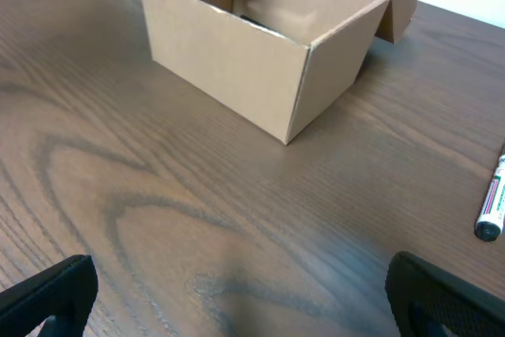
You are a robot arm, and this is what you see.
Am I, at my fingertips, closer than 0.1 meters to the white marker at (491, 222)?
no
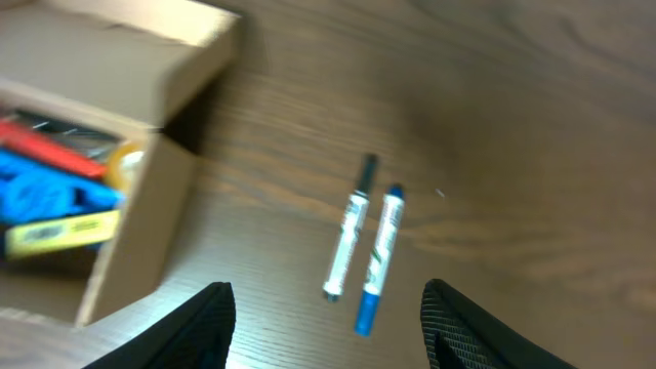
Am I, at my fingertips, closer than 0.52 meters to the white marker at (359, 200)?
yes
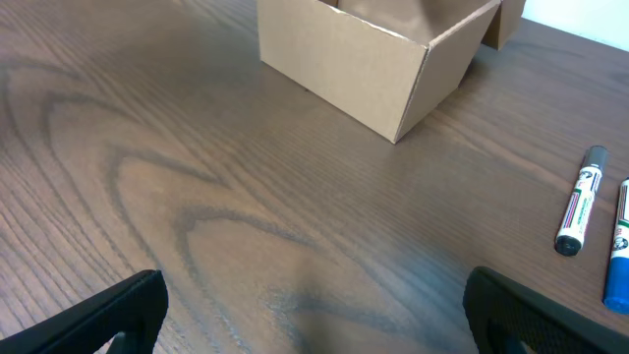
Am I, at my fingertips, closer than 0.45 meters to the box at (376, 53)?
yes
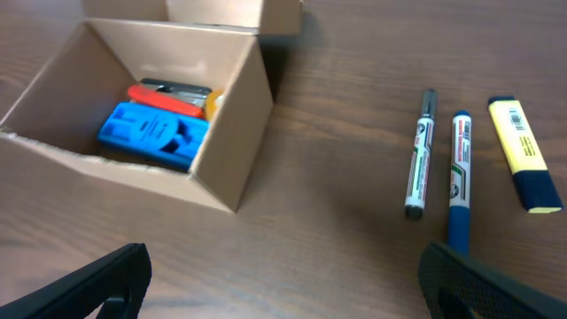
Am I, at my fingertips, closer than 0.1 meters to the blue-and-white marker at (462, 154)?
no
